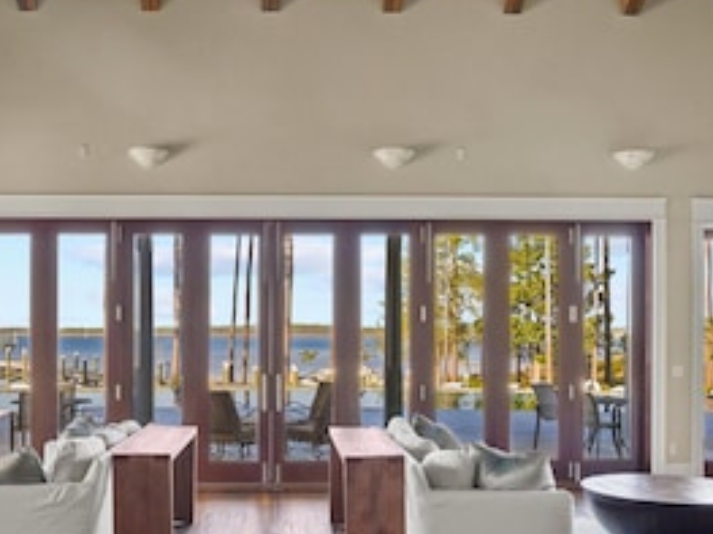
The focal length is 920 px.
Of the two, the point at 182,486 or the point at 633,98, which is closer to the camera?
the point at 182,486

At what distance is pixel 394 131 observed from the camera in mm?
8494

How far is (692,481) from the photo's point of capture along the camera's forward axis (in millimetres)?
6238

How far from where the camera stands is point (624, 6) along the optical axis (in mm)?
8683

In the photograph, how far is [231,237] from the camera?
836 cm

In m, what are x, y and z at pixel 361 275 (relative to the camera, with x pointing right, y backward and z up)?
(0.03, -8.45, -0.09)

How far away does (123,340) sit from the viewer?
8.21 m

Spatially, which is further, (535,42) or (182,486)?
(535,42)

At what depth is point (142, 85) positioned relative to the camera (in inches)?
327

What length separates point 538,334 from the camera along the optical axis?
863cm

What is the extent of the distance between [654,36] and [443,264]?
9.07ft

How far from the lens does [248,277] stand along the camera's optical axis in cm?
832

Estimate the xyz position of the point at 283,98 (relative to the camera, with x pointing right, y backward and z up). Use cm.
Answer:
(-68, -840, 147)

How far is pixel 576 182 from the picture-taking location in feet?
28.3

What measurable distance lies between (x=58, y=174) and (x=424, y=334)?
3590 millimetres

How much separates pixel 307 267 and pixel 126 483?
3.61m

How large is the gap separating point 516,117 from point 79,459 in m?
5.21

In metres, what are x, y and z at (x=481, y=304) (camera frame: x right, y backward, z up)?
(1.12, -8.58, -0.37)

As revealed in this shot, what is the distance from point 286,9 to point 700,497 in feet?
17.6

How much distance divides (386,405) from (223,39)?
359cm
